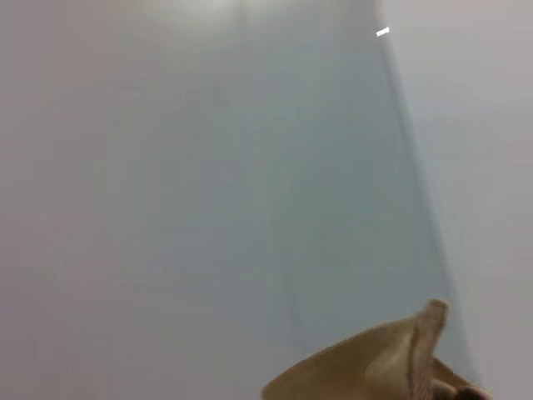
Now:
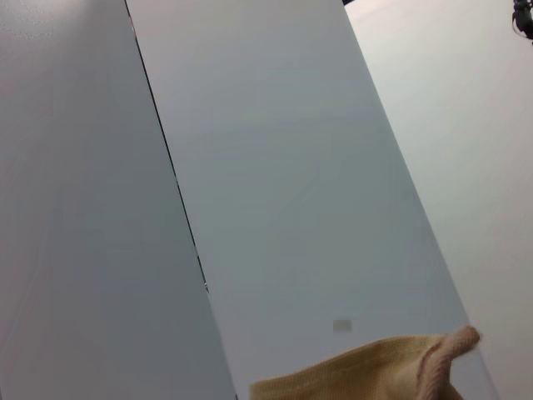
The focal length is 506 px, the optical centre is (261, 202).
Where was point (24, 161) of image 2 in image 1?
[299, 168]
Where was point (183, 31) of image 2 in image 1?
[415, 26]
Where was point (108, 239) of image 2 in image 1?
[360, 231]
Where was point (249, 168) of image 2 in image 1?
[484, 160]
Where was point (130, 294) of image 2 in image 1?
[379, 280]
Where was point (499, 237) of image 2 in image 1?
out of view
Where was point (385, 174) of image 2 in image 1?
out of view
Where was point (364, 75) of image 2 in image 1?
out of view
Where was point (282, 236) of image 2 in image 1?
[521, 228]
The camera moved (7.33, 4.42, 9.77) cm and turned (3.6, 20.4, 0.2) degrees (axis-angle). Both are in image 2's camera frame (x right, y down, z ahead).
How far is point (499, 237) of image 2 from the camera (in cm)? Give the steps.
In image 1: out of view, so can't triangulate
Depth by eye ≈ 172.9 cm
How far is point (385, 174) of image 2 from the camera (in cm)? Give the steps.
In image 1: out of view, so can't triangulate
Depth by eye ≈ 89.1 cm
